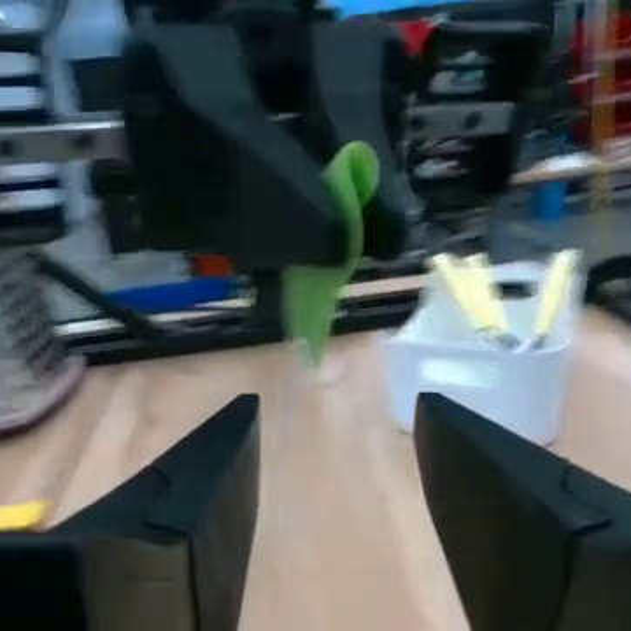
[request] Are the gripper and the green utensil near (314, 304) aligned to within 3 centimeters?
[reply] Yes.
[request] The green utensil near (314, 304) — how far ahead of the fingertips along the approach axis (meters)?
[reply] 0.020 meters.
